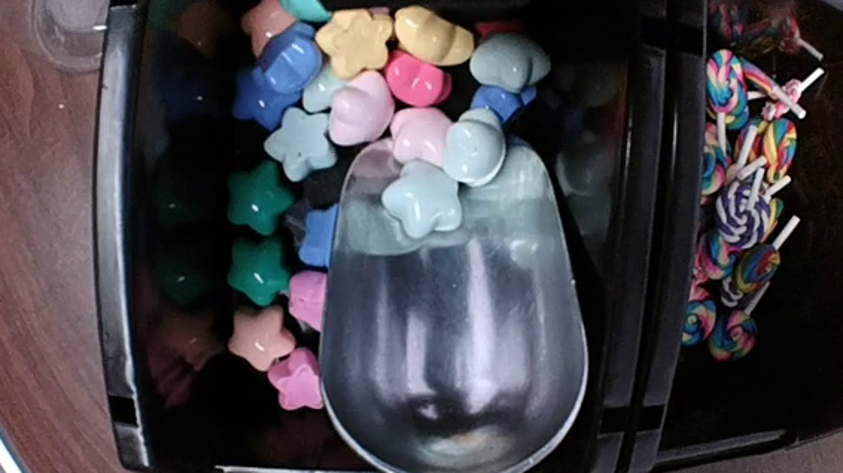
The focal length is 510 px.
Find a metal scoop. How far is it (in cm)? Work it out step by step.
Location: (452, 354)
Endpoints: (322, 369), (585, 372)
Span in the image = sqrt((585 - 322)**2 + (372 - 369)**2) = 263 px
Actual span ~ 5.8 cm
Depth = focal length * actual span / span in the image = 510 * 5.8 / 263 = 11.2 cm
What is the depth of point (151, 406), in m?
0.09
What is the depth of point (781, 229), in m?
0.18
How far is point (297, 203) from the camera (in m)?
0.15
